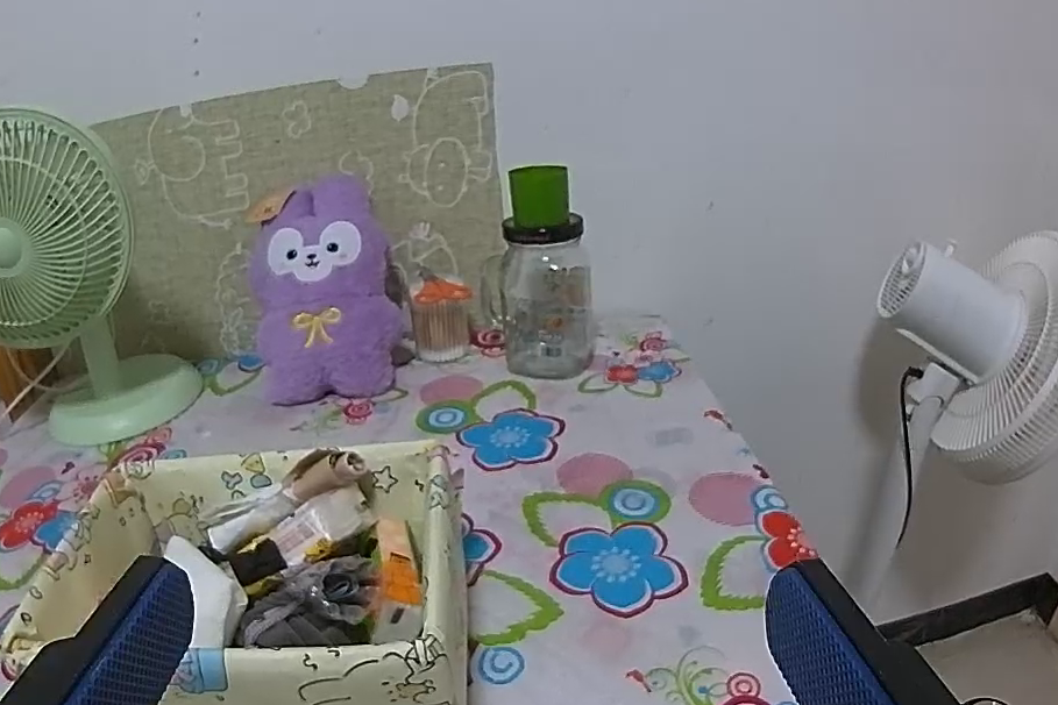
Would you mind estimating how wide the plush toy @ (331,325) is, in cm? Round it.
Roughly 12 cm.
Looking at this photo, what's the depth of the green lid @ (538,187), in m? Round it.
Approximately 0.59 m.
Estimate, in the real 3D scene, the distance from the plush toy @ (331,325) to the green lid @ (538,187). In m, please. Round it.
It's about 0.22 m.
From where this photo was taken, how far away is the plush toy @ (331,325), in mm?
Approximately 633 mm.
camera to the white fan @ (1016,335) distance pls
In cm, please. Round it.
Approximately 59 cm.
